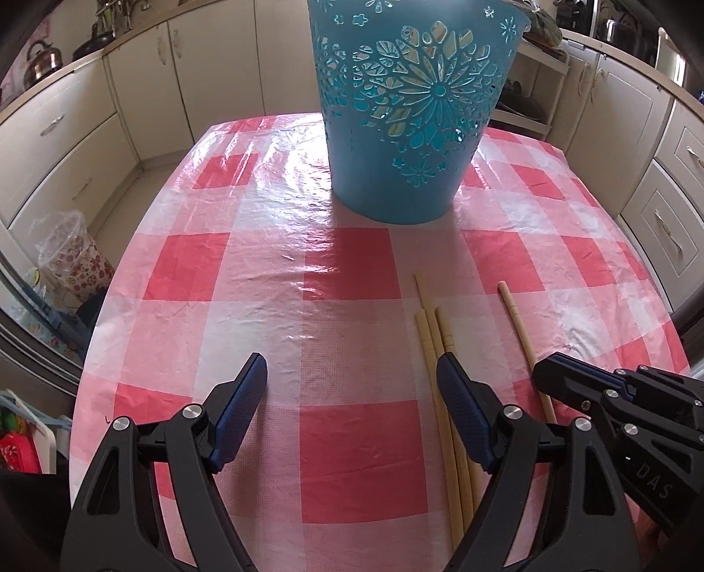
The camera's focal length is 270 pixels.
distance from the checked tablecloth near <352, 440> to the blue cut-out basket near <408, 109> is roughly 0.157 m
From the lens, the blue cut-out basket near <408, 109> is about 0.110 m away.
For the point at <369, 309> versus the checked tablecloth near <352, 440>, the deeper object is the point at <369, 309>.
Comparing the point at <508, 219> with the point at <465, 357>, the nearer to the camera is the point at <465, 357>.
